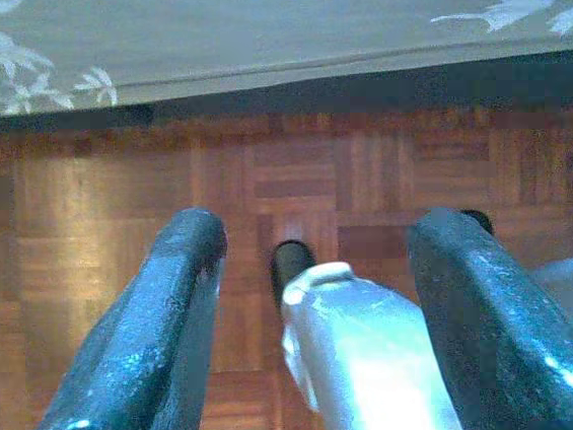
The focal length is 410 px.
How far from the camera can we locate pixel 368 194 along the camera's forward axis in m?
0.659

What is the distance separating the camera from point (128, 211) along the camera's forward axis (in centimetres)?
64.7

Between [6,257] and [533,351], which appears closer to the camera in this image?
[533,351]

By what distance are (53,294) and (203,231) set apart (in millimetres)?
684

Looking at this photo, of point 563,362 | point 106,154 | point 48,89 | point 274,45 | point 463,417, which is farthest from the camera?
point 106,154

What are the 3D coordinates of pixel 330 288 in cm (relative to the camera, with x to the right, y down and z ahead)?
(2.8, 4.7, 26.1)

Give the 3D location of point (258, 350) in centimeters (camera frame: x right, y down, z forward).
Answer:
(-4.7, 22.1, 66.7)

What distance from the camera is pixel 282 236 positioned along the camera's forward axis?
661 mm

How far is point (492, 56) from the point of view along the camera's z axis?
0.361 m

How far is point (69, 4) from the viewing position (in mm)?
273

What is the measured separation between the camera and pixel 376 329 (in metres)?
0.179

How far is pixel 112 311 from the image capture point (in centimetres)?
6.4

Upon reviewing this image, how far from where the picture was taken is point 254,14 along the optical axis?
0.287 m

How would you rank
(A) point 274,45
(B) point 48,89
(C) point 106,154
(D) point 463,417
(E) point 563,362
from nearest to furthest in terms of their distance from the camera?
(E) point 563,362 → (D) point 463,417 → (A) point 274,45 → (B) point 48,89 → (C) point 106,154

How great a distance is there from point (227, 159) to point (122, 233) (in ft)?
0.673

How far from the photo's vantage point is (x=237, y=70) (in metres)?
0.352

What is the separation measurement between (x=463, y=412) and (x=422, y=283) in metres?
0.029

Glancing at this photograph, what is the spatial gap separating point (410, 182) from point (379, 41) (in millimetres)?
370

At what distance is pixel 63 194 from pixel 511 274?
693mm

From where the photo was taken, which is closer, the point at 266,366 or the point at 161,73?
the point at 161,73

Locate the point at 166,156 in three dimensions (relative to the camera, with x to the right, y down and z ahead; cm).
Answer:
(-19.0, -9.2, 64.5)

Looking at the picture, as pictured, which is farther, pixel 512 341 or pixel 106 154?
pixel 106 154

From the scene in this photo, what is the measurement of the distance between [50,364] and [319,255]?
1.553 feet
